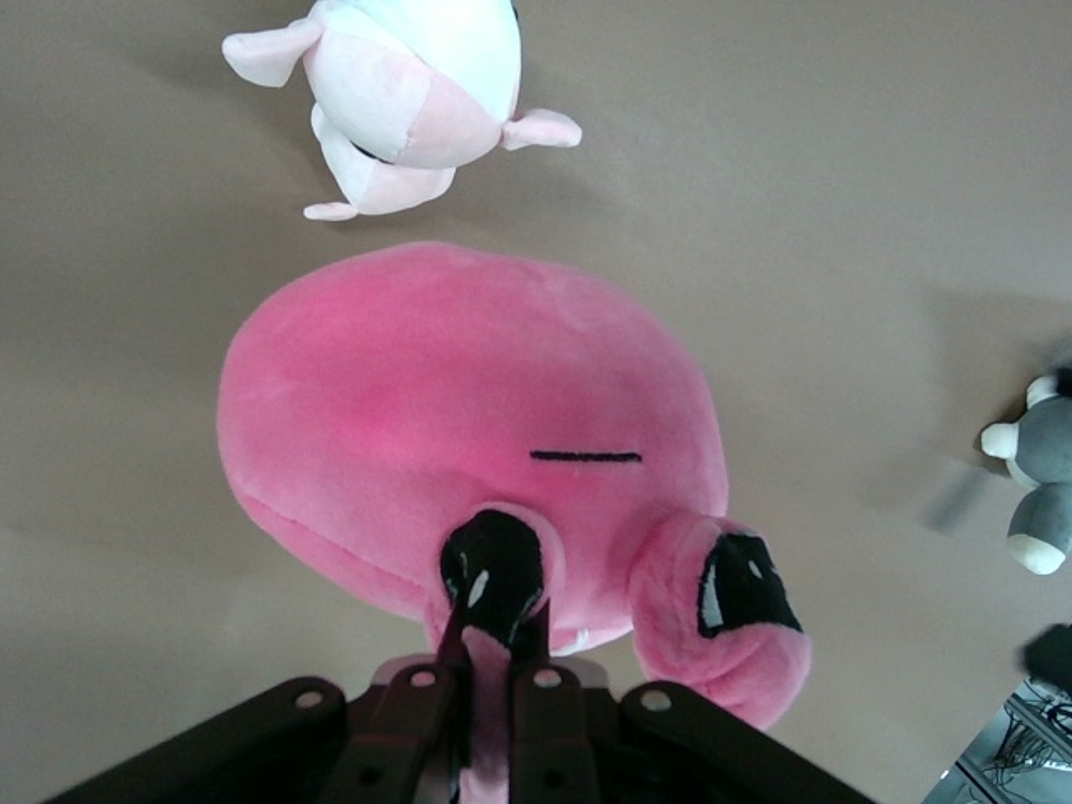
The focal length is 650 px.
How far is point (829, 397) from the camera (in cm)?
62.8
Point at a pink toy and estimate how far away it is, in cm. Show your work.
Position in the image: (432, 402)
Edges: (275, 295), (808, 669)
Apparent size = sqrt((808 - 275)**2 + (669 - 295)**2) = 651 px
Real size ~ 18.3 cm
Distance = focal length * real size / apparent size = 650 * 18.3 / 651 = 18.3 cm
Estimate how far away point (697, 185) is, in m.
0.51
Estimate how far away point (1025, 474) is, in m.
0.69
